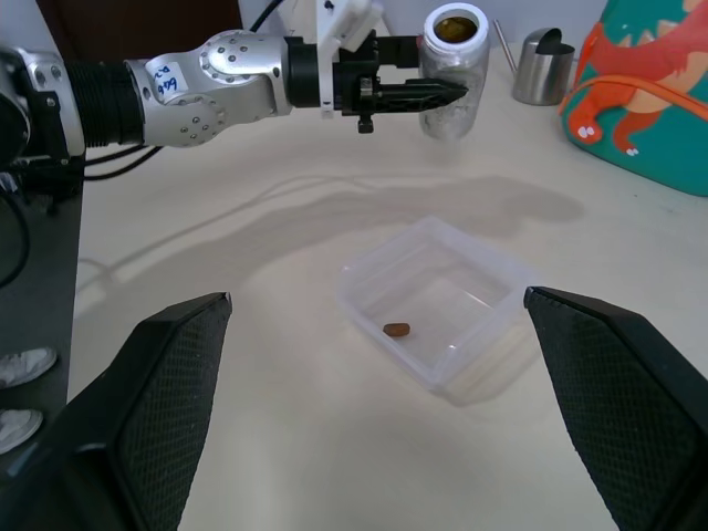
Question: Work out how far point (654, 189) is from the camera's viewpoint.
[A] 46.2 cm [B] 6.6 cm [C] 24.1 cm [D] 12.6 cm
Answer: [A]

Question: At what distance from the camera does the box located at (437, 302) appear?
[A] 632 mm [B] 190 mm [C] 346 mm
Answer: [C]

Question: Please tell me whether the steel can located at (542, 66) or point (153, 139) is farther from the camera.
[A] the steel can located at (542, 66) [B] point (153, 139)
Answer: [A]

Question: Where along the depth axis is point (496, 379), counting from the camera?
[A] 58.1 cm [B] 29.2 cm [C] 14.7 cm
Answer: [B]

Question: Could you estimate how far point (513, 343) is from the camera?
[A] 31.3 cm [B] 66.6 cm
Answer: [A]

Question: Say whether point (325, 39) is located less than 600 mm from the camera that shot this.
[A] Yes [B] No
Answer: [A]

